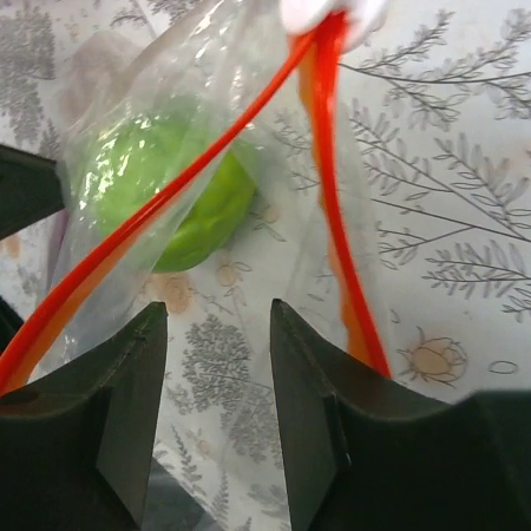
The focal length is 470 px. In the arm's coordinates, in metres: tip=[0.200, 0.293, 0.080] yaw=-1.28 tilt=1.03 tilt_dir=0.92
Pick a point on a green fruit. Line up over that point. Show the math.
Green fruit: at (136, 158)
Where the gripper would land: (327, 287)
Error right in the image: about -0.048 m
Error up in the image: about 0.052 m
Image right, in the arm's axes = (cos(yaw), sin(yaw)) = (cos(-1.28), sin(-1.28)) = (0.287, -0.958)
Image up, in the arm's axes = (-sin(yaw), cos(yaw)) = (0.958, 0.287)
Move = error right * image right + error up * image up = -0.048 * (0.287, -0.958) + 0.052 * (0.958, 0.287) = (0.036, 0.061) m
Target = tip + move = (0.200, 0.293) + (0.036, 0.061) = (0.236, 0.354) m
Length of the move = sqrt(0.036^2 + 0.061^2) = 0.071 m
Lined up before moving (within 0.02 m)? 0.071 >= 0.02, so no
